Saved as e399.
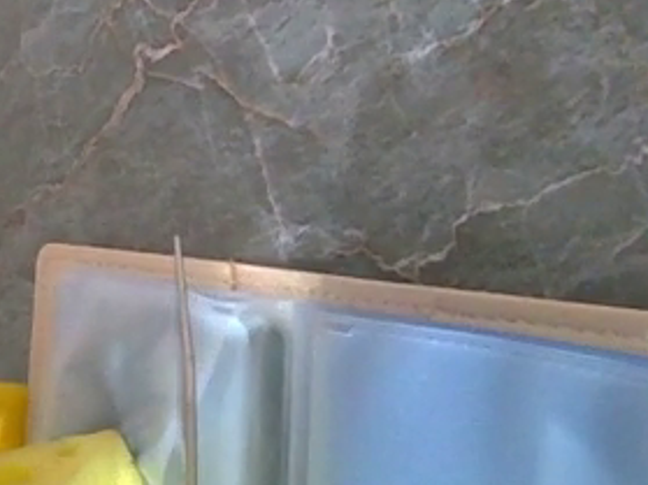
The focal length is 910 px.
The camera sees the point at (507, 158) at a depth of 13.1 centimetres.
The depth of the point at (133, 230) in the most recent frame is 18.5 centimetres.
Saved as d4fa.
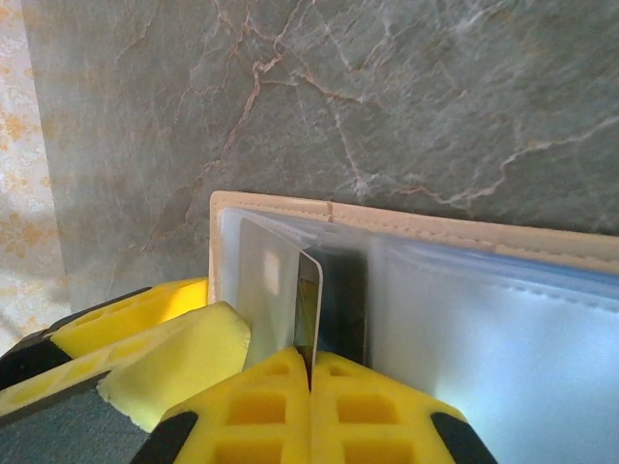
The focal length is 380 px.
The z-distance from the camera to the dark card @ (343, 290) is 9.5 centimetres.
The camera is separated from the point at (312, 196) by 10.5 centimetres.
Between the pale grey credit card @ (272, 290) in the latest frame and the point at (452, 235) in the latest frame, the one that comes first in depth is the point at (452, 235) in the latest frame.
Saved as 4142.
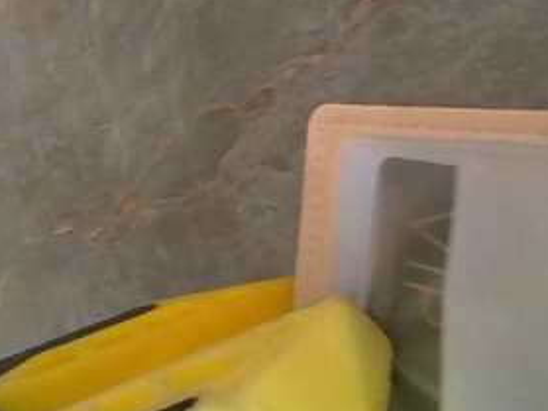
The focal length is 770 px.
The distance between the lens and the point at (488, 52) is 12.0 centimetres.
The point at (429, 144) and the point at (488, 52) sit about 1.7 centimetres from each other.
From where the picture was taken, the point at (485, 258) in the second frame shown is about 6.8 centimetres away.
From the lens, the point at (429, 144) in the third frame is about 12.3 centimetres away.
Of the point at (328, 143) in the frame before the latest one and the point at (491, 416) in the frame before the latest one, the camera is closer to the point at (491, 416) in the frame before the latest one.
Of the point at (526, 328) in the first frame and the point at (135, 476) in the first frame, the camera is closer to the point at (526, 328) in the first frame.
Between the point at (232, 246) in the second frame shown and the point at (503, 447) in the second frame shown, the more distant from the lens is the point at (232, 246) in the second frame shown.
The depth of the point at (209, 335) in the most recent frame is 14.5 centimetres.
